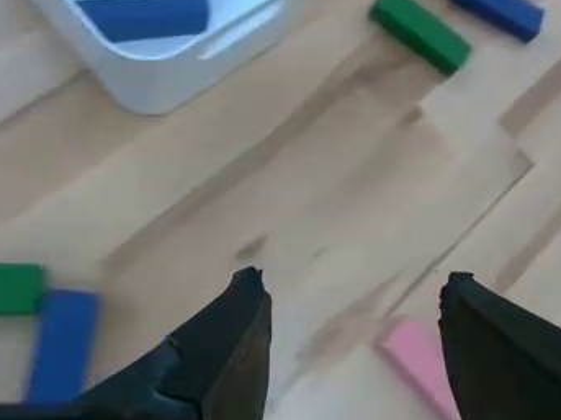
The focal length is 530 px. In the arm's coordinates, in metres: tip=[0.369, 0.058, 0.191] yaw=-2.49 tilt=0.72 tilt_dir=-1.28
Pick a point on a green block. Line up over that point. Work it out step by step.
Green block: pixel (399, 15)
Going straight down, the gripper lands at: (223, 344)
Gap right in the image ≈ 0.107 m
Gap up in the image ≈ 0.218 m
Image right, in the arm's axes = (cos(yaw), sin(yaw)) = (cos(-2.49), sin(-2.49)) = (-0.795, -0.606)
Image up, in the arm's axes = (-sin(yaw), cos(yaw)) = (0.606, -0.795)
Move = gap right * image right + gap up * image up = 0.107 * (-0.795, -0.606) + 0.218 * (0.606, -0.795) = (0.047, -0.238) m
Target = tip + move = (0.369, 0.058) + (0.047, -0.238) = (0.416, -0.180) m
Distance to move = sqrt(0.047^2 + (-0.238)^2) = 0.243 m
Lined up already (within 0.02 m)? 0.243 >= 0.02, so no
